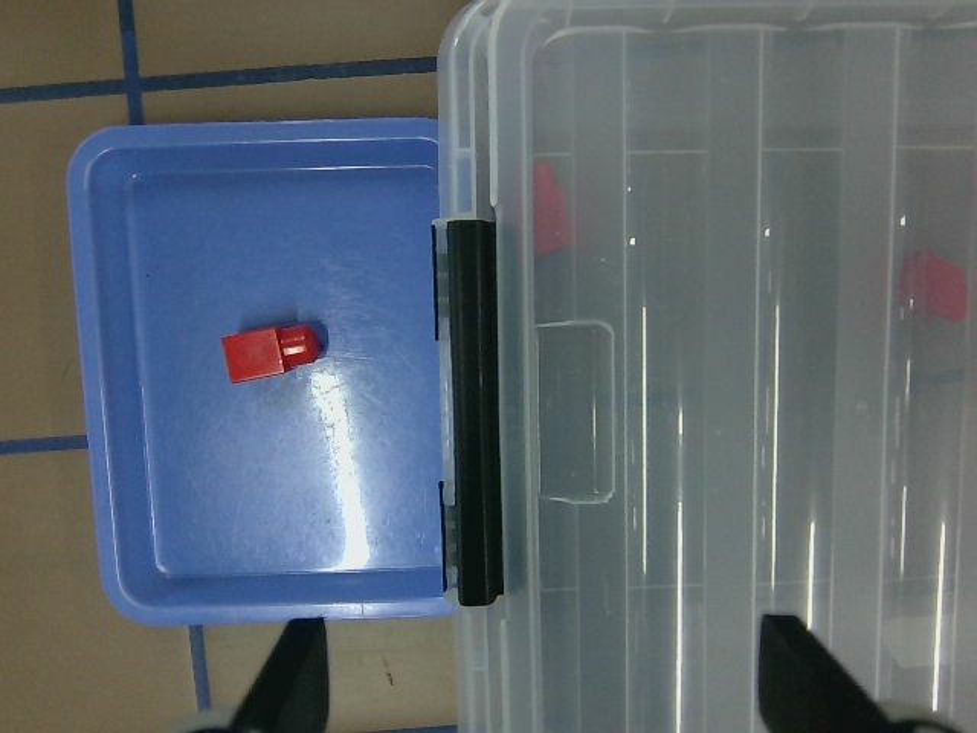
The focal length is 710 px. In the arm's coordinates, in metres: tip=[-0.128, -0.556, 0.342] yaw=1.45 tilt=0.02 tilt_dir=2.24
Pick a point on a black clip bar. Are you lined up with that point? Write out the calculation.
Black clip bar: at (470, 414)
Where the gripper would land: (515, 459)
Gap right in the picture ≈ -0.020 m
Gap up in the picture ≈ 0.023 m
Picture right, in the arm's axes = (cos(yaw), sin(yaw)) = (cos(1.45), sin(1.45)) = (0.121, 0.993)
Picture up, in the arm's axes = (-sin(yaw), cos(yaw)) = (-0.993, 0.121)
Move = gap right × picture right + gap up × picture up = -0.020 × (0.121, 0.993) + 0.023 × (-0.993, 0.121) = (-0.025, -0.017) m
New position = tip + move = (-0.128, -0.556) + (-0.025, -0.017) = (-0.153, -0.573) m
Length of the move = √((-0.025)² + (-0.017)²) = 0.030 m
Lined up (within 0.02 m)? 0.030 ≥ 0.02, so no
